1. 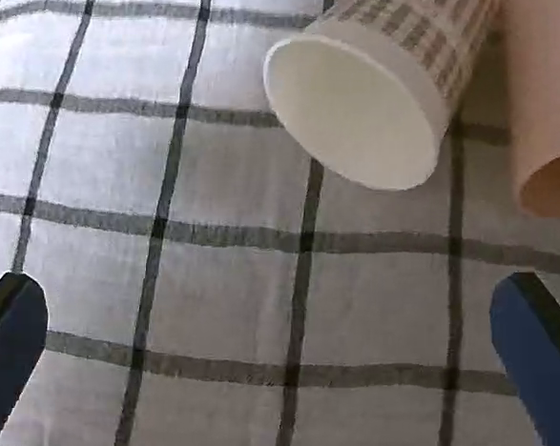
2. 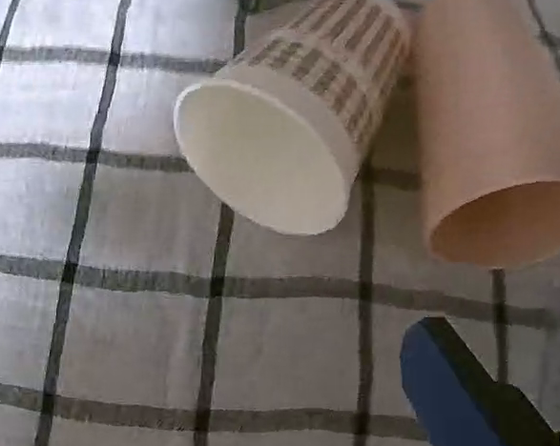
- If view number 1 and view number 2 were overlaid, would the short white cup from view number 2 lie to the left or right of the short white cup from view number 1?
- left
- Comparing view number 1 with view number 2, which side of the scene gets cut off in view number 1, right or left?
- right
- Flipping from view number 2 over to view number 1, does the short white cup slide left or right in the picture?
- right
